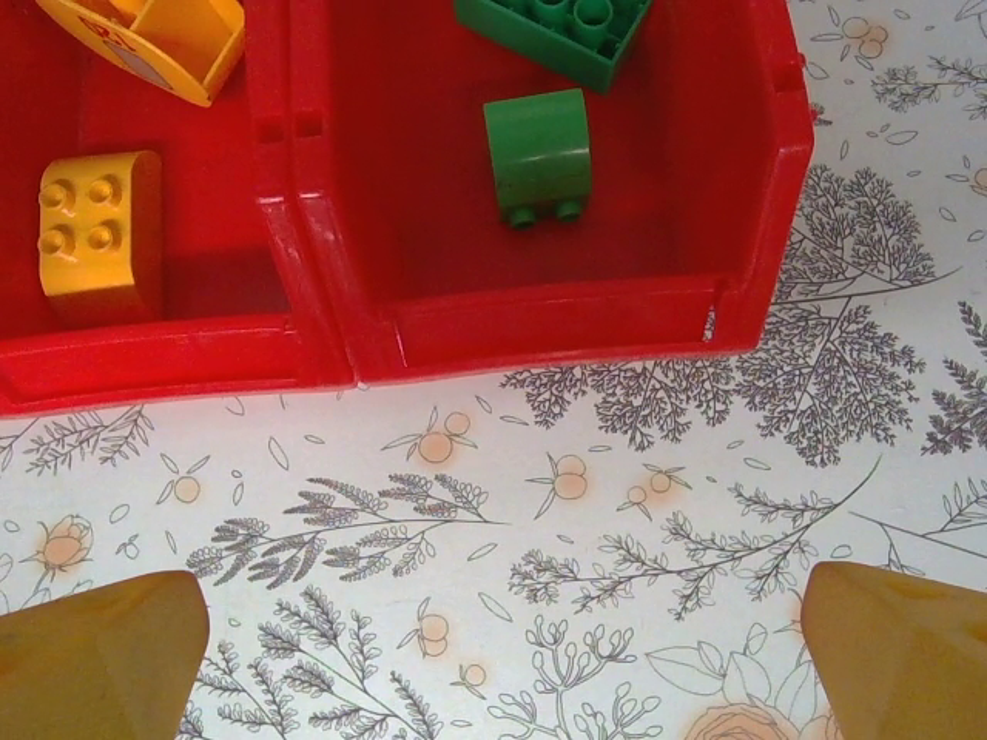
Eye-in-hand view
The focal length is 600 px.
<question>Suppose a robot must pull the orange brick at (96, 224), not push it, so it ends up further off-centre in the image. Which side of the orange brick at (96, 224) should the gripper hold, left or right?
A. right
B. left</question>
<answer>B</answer>
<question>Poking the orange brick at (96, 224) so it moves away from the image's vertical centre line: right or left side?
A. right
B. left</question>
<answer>A</answer>
